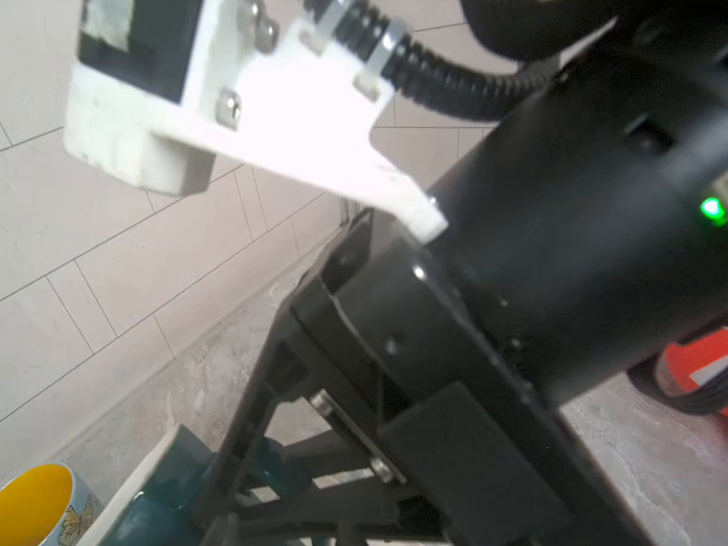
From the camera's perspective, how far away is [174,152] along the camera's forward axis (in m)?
0.093

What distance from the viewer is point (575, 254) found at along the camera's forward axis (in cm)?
8.5

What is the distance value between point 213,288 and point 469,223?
61.6 centimetres

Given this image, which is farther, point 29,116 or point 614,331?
point 29,116

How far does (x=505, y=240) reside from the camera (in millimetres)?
88

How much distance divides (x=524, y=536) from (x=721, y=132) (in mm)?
69

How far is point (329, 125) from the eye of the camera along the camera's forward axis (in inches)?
3.85

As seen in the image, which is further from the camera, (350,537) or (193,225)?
(193,225)

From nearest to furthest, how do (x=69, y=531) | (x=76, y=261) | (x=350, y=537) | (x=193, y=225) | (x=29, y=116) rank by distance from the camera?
1. (x=350, y=537)
2. (x=69, y=531)
3. (x=29, y=116)
4. (x=76, y=261)
5. (x=193, y=225)

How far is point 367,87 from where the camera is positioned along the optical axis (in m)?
0.097

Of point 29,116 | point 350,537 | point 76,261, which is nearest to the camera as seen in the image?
point 350,537

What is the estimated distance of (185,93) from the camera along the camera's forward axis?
0.278 feet

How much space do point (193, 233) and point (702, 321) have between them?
0.601 metres

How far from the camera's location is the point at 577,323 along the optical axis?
88 mm

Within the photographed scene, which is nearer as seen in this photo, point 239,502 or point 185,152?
point 185,152

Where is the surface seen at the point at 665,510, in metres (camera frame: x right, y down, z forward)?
(0.243, 0.185, 0.380)

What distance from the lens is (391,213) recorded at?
93 mm

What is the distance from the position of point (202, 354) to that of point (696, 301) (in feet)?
1.935

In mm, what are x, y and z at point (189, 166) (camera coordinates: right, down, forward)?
(-45, -25, 99)

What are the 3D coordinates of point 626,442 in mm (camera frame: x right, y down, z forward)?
(241, 152, 432)

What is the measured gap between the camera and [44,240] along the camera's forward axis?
0.418m

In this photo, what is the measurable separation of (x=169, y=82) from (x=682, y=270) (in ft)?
0.344

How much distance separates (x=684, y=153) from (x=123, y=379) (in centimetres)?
63.0
